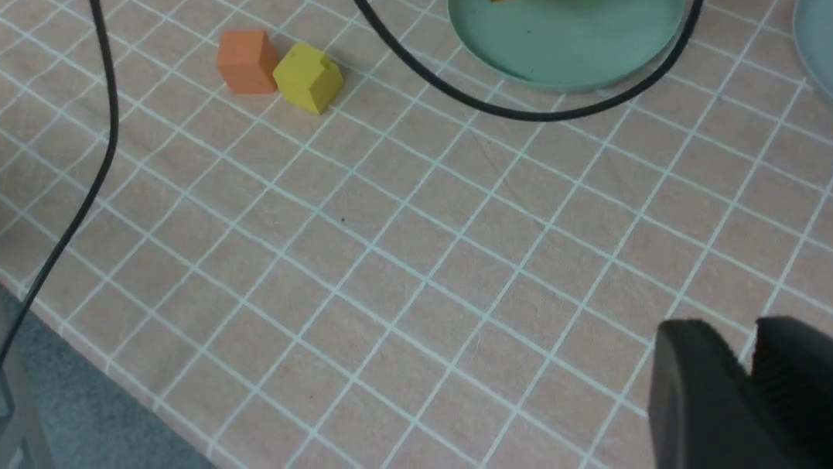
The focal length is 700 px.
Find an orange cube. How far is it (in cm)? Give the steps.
Position in the image: (247, 61)
Endpoints: (248, 30), (248, 94)
Apparent size = 94 - 30 = 64 px
Real size ≈ 4.9 cm
Distance = focal length · real size / apparent size = 700 · 4.9 / 64 = 53.6 cm
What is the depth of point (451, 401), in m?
0.43
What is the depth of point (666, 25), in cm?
54.9
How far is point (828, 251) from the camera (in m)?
0.46
